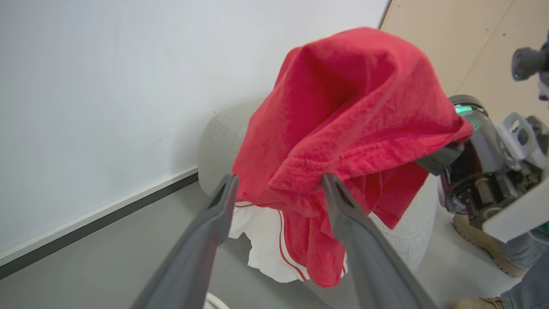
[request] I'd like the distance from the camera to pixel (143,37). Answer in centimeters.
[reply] 43.4 cm from the camera.
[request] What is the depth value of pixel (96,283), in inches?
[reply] I'd estimate 18.5 in.
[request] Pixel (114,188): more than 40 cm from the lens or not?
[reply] yes
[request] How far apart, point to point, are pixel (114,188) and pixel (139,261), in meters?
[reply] I'd say 0.205 m.
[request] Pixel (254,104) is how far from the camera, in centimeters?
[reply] Its depth is about 58.0 cm.
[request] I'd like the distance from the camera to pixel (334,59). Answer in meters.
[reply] That's 0.106 m.
